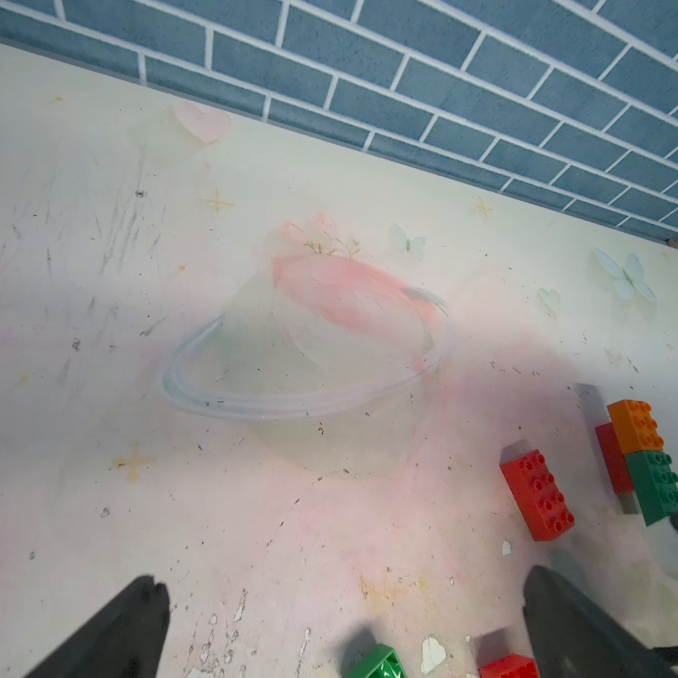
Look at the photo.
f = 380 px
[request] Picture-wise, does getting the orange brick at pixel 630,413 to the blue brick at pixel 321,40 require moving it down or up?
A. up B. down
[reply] A
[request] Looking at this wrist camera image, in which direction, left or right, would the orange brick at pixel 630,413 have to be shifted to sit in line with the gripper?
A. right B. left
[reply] B
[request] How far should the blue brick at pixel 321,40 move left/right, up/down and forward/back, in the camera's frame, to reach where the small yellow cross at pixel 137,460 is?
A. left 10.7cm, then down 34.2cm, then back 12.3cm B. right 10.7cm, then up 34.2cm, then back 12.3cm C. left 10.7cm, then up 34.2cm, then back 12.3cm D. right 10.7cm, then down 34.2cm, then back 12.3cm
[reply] A
